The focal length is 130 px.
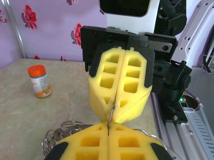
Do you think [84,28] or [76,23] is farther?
[76,23]

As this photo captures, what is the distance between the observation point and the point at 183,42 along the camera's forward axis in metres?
0.35

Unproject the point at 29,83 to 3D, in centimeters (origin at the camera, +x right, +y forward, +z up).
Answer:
(-32.6, 54.4, -1.5)

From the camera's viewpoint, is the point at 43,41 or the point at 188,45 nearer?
the point at 188,45

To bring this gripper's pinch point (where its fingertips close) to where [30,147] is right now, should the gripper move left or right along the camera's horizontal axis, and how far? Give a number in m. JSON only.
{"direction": "left", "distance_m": 0.186}

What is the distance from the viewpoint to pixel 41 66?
43.7 centimetres

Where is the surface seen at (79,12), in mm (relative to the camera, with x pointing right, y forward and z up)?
(-134, 649, 336)

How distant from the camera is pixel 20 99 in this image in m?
0.46

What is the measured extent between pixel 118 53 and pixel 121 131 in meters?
0.07

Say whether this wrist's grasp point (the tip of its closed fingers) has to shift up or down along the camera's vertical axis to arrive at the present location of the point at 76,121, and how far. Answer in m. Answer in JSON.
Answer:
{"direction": "down", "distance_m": 0.089}

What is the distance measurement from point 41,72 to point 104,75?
0.38 metres

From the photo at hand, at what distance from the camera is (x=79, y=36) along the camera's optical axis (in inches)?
28.02

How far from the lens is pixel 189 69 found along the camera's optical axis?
36.0 cm

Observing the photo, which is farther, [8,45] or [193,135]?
[8,45]

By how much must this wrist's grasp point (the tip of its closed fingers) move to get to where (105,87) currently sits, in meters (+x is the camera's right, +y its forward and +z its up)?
(-0.002, 0.014, 0.023)

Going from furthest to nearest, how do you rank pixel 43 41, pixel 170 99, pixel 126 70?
pixel 43 41 > pixel 170 99 > pixel 126 70

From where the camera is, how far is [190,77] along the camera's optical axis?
36.6 centimetres

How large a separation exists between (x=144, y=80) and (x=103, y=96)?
0.111 ft

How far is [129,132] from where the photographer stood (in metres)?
0.07

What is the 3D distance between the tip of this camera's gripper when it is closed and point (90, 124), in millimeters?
293

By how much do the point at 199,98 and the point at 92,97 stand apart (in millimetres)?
510

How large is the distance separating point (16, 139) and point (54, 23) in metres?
0.58

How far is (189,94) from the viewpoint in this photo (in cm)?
47.9

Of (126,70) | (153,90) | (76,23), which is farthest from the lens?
(76,23)

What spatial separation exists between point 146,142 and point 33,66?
1.515 ft

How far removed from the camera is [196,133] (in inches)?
13.60

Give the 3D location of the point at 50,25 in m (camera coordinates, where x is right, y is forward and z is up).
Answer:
(-0.303, 0.701, 0.295)
